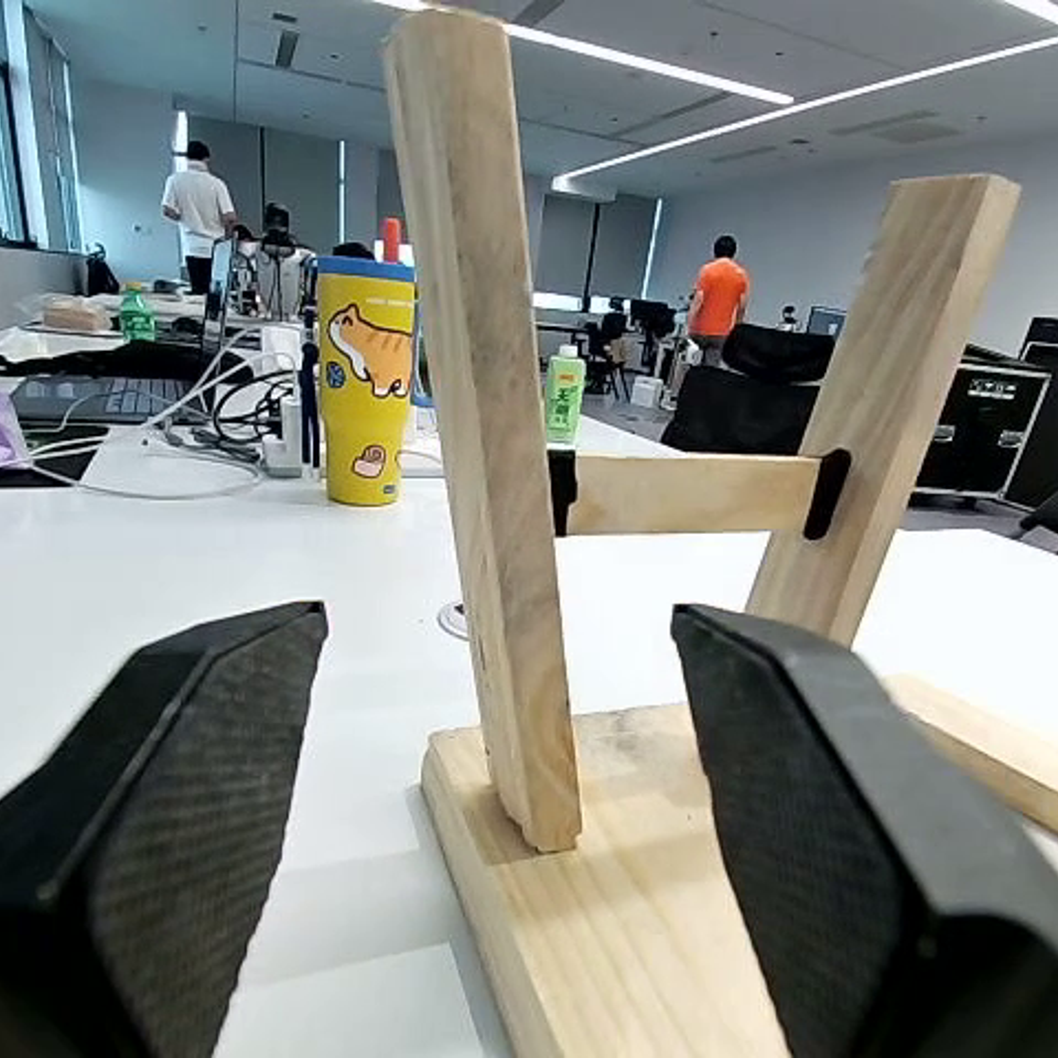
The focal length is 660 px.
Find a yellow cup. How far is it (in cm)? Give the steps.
Position in the image: (366, 296)
Opposite edges: (318, 382), (408, 382)
Size in the image = 408 - 318 = 90 px
Physical size: about 8.0 cm
Distance = focal length * physical size / size in the image = 660 * 8.0 / 90 = 58.7 cm
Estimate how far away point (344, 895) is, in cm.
21.4
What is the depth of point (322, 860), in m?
0.226
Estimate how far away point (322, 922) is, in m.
0.204
